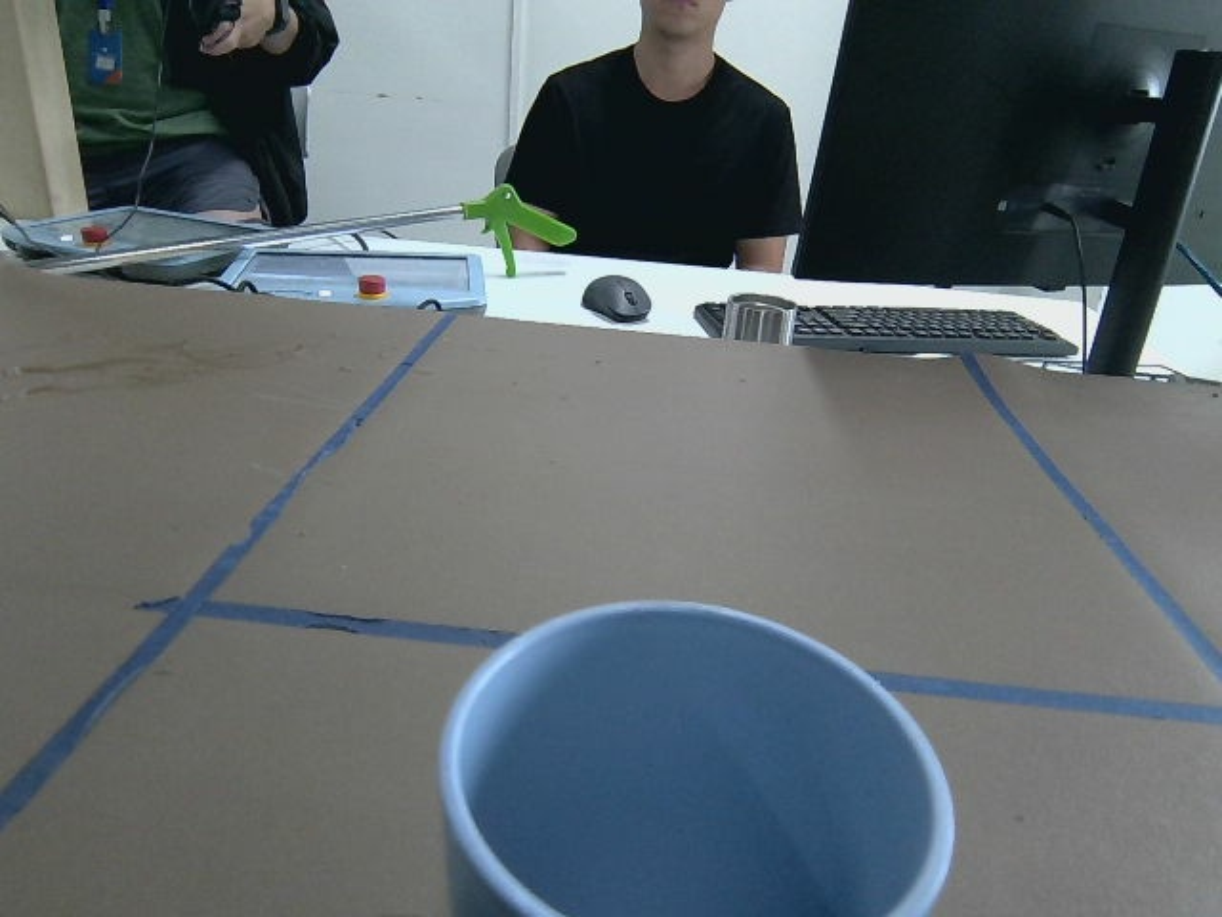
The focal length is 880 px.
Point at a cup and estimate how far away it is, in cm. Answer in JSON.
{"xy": [655, 759], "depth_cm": 17.9}
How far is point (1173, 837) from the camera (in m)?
0.264
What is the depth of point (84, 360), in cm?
54.9
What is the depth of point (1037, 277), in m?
0.797
